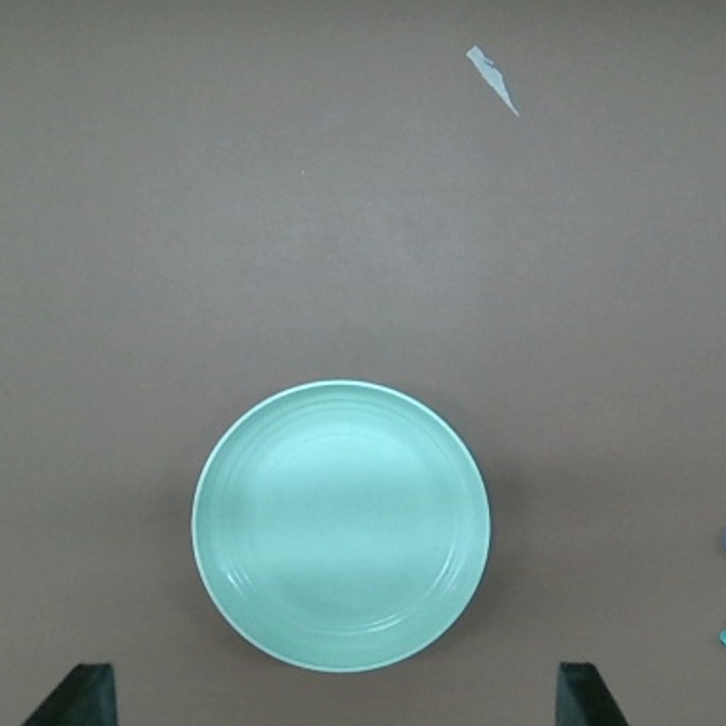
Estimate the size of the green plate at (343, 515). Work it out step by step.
Physical size ≈ 19.6 cm
Edge pixels: (193, 526), (488, 526)
Size in the image = 488 - 193 = 295 px
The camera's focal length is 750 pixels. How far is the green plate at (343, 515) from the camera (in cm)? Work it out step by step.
Distance from the camera = focal length × physical size / size in the image = 750 × 19.6 / 295 = 49.8 cm
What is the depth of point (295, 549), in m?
0.517
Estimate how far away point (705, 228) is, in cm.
50.8
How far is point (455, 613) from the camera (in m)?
0.498
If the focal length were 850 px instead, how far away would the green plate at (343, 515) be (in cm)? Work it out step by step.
Distance from the camera = focal length × physical size / size in the image = 850 × 19.6 / 295 = 56.5 cm
